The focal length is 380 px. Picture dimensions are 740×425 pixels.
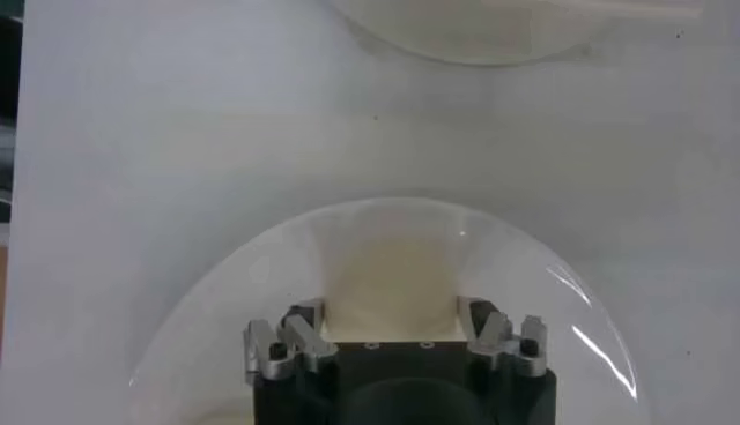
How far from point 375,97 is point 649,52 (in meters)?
0.198

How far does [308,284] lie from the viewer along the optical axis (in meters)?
0.232

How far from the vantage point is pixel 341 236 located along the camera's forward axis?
0.231m

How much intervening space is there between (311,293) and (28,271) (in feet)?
0.554

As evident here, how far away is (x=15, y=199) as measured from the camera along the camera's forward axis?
0.229m

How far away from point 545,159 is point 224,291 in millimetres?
222

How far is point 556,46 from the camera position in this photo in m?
0.260

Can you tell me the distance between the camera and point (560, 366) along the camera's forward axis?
0.243 metres

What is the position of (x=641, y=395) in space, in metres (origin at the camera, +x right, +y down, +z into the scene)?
(0.175, 0.117, 0.249)

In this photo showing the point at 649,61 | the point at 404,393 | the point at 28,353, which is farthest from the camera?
the point at 649,61

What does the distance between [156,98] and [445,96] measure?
0.185 meters

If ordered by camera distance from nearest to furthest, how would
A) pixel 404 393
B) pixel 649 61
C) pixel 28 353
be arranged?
pixel 404 393, pixel 28 353, pixel 649 61

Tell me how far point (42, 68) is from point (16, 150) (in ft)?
0.173

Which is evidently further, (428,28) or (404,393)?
(428,28)

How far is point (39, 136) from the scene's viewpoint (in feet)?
0.760

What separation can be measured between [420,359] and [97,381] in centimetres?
20.0

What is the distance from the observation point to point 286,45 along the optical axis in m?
0.247

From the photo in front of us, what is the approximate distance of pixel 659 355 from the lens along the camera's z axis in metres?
0.255

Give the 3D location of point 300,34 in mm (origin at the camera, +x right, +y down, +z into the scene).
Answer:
(-48, -119, 249)

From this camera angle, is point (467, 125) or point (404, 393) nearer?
point (404, 393)

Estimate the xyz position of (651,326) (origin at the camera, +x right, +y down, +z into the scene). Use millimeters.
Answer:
(186, 73, 255)

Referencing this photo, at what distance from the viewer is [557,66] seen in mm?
262
